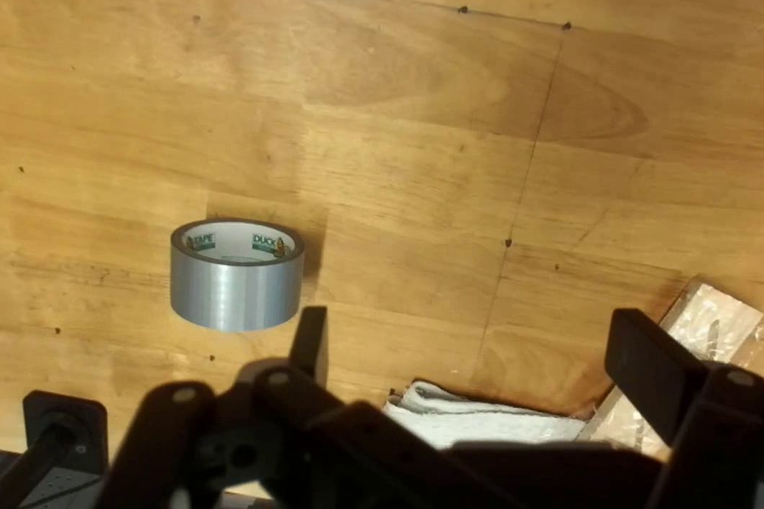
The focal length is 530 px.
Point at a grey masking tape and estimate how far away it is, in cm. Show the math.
Position in the image: (239, 295)
Opposite edges: (170, 274), (302, 274)
Apparent size = 302 − 170 = 132 px
Real size ≈ 8.6 cm
Depth = focal length × real size ÷ apparent size = 530 × 8.6 ÷ 132 = 34.5 cm
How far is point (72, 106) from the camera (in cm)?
39.3
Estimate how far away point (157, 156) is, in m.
0.40
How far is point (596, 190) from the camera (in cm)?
38.3
